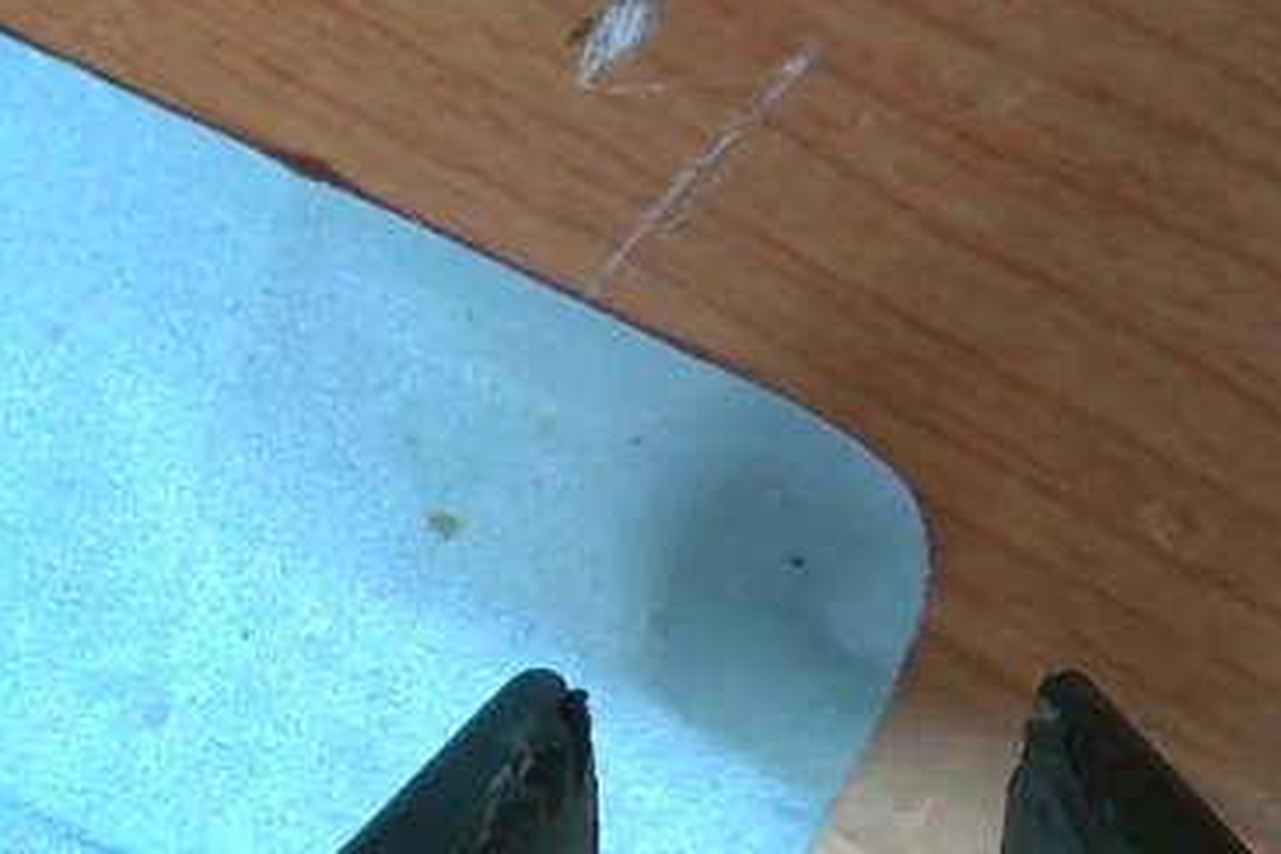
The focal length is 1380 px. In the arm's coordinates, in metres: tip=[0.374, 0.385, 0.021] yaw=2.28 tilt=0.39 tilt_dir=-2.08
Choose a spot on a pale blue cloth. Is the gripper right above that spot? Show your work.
Pale blue cloth: pixel (124, 484)
Where the gripper would land: (819, 669)
Offset right in the picture ≈ -0.057 m
Offset up in the picture ≈ 0.013 m
Picture right, in the arm's axes = (cos(yaw), sin(yaw)) = (cos(2.28), sin(2.28)) = (-0.651, 0.759)
Picture up, in the arm's axes = (-sin(yaw), cos(yaw)) = (-0.759, -0.651)
Move = offset right × picture right + offset up × picture up = -0.057 × (-0.651, 0.759) + 0.013 × (-0.759, -0.651) = (0.027, -0.052) m
Goal = tip + move = (0.374, 0.385) + (0.027, -0.052) = (0.401, 0.333) m
Length of the move = √(0.027² + (-0.052)²) = 0.059 m
Lined up (within 0.02 m)? 0.059 ≥ 0.02, so no
